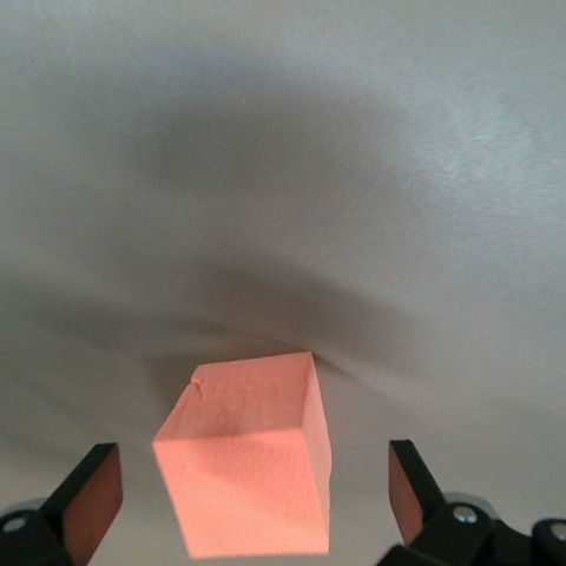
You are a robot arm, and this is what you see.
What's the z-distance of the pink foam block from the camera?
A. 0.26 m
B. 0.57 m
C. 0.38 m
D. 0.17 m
D
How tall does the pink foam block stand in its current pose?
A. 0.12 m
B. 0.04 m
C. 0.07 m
C
